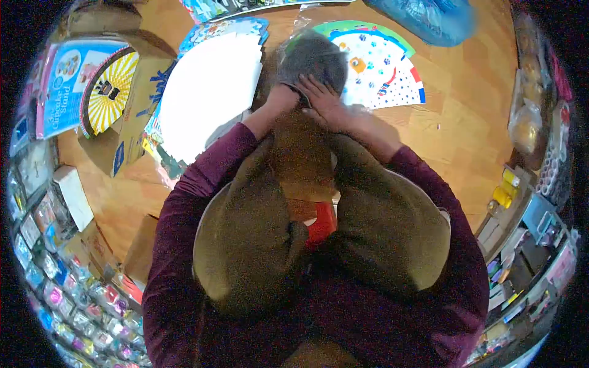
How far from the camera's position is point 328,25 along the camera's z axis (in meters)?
0.325

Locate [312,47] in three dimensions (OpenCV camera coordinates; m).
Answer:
(0.036, -0.333, 0.359)

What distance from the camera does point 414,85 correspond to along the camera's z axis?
1.333 ft

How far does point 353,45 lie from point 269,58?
21.4 centimetres

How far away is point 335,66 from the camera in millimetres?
376

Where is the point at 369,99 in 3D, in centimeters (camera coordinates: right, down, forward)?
(19.2, -23.2, 43.8)

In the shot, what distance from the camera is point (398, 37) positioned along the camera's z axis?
0.329m

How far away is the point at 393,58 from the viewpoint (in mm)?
365

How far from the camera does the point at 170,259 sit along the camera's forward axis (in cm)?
19.7

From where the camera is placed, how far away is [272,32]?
364mm

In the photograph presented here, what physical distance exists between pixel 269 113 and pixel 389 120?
35.9 centimetres

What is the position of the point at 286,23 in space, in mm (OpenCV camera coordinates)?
(-29, -420, 347)

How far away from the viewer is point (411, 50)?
346 millimetres

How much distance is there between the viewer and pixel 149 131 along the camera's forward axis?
43.2 cm
